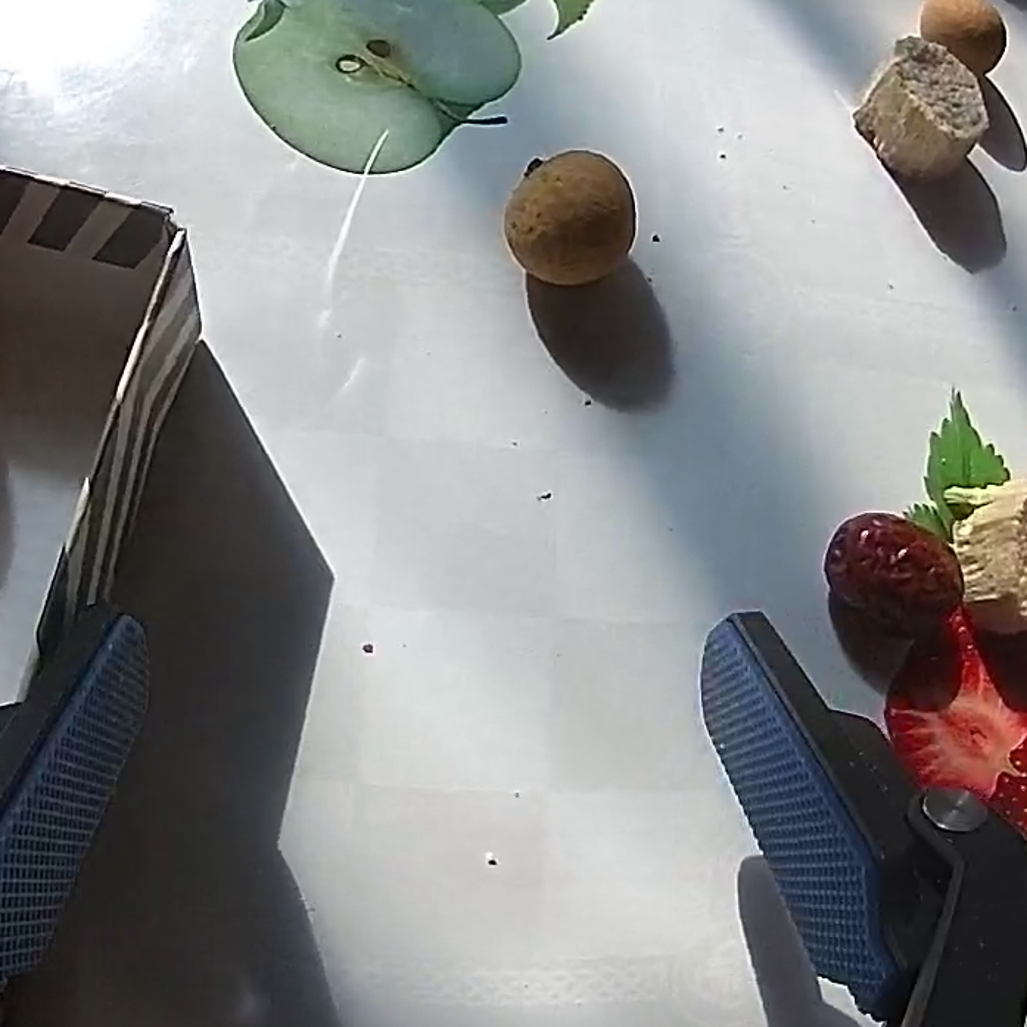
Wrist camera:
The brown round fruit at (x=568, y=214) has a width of 2 cm.
